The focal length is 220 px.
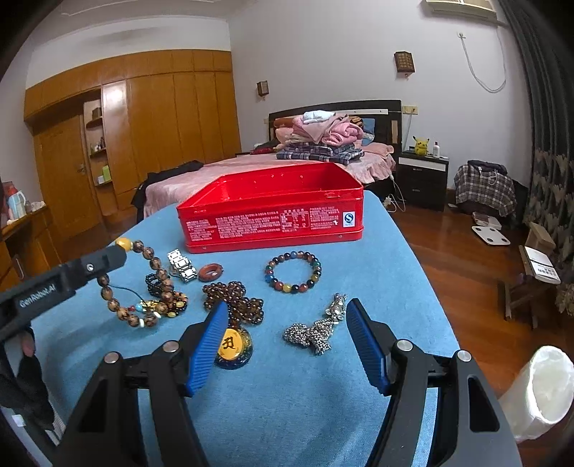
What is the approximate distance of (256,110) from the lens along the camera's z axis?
3086 millimetres

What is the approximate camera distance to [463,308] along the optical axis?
0.707 meters

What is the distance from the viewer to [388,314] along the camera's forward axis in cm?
16.0

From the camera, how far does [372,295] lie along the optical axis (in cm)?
18.4

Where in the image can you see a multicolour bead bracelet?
(292,271)

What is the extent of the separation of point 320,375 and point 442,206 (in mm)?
2044

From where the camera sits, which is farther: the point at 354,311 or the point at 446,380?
the point at 354,311

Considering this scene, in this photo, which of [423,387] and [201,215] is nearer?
[423,387]

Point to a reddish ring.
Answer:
(210,271)

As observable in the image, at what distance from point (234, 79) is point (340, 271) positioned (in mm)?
4242

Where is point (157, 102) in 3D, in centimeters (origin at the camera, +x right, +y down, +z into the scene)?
(-189.8, -208.1, 231.8)

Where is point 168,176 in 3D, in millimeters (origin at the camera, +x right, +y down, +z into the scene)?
(-1029, -592, 1658)

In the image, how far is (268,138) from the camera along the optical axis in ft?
10.408

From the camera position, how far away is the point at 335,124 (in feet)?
4.130

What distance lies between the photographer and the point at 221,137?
10.961 feet

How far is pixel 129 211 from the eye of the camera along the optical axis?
8.355 feet

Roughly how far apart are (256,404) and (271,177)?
0.424 m

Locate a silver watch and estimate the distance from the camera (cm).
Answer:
(182,266), 23.4 cm

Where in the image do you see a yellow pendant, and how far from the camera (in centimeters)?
(233, 346), 14.3 centimeters

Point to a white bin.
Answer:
(538, 387)

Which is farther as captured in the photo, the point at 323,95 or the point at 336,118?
the point at 323,95

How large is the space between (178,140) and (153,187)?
1903 millimetres

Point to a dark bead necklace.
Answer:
(233, 302)
